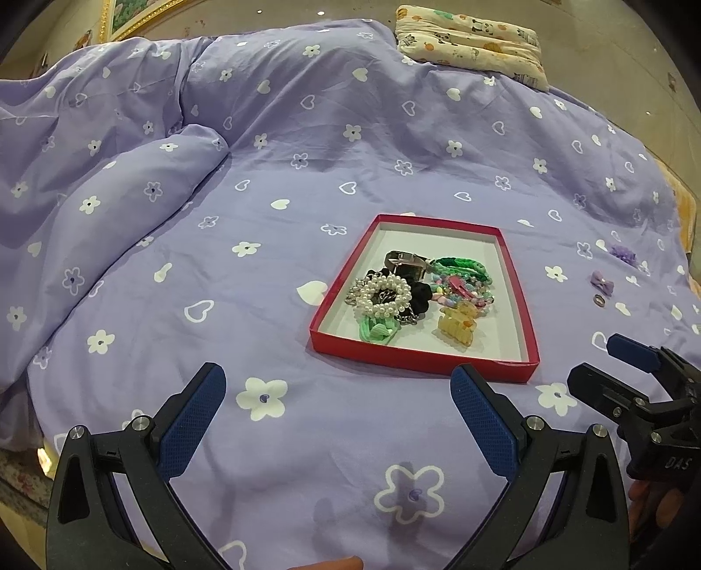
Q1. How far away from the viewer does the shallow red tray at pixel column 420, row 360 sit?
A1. approx. 211 millimeters

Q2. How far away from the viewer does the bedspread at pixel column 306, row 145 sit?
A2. approx. 564 millimeters

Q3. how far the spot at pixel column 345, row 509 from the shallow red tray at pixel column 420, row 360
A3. approx. 132 millimeters

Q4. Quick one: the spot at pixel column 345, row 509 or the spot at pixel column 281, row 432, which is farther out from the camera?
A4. the spot at pixel column 281, row 432

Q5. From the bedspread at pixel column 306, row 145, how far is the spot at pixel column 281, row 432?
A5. approx. 584 millimeters

